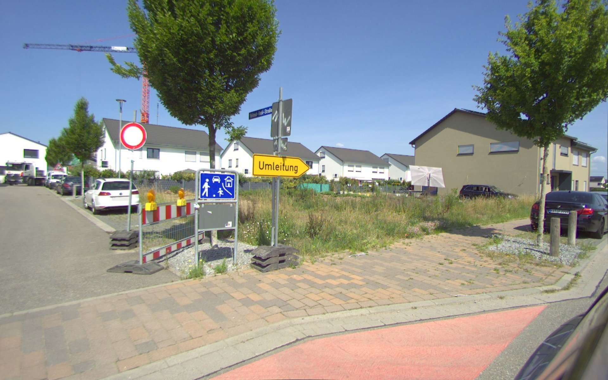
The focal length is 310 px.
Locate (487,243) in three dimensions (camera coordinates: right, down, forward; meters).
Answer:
(4.79, 1.40, 8.03)

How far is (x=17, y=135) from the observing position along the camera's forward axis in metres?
50.6

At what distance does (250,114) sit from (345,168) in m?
56.4

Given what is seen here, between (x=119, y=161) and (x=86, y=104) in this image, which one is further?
(x=119, y=161)

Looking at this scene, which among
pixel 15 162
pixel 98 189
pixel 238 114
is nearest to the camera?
pixel 238 114

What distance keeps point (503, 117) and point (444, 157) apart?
25537 millimetres

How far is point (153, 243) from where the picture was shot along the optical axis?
7307mm

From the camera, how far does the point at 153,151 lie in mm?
45321

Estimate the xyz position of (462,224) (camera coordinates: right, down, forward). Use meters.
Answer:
(5.88, 1.34, 11.35)

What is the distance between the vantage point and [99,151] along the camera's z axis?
44.9m

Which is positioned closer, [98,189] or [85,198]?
[98,189]

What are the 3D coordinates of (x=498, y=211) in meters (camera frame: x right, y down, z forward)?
(9.46, 1.13, 15.00)

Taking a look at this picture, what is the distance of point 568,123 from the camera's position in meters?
7.29

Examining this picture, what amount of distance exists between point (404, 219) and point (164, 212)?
7168 mm

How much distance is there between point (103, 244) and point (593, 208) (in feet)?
45.1

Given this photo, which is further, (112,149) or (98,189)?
(112,149)

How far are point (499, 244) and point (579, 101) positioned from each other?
3.55 metres

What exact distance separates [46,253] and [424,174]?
3055 cm

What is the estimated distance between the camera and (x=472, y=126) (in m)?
29.9

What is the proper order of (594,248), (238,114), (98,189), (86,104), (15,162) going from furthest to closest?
(15,162)
(86,104)
(98,189)
(594,248)
(238,114)

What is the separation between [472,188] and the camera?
27605 mm

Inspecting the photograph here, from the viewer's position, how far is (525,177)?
1040 inches

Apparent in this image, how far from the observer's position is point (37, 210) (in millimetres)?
13488
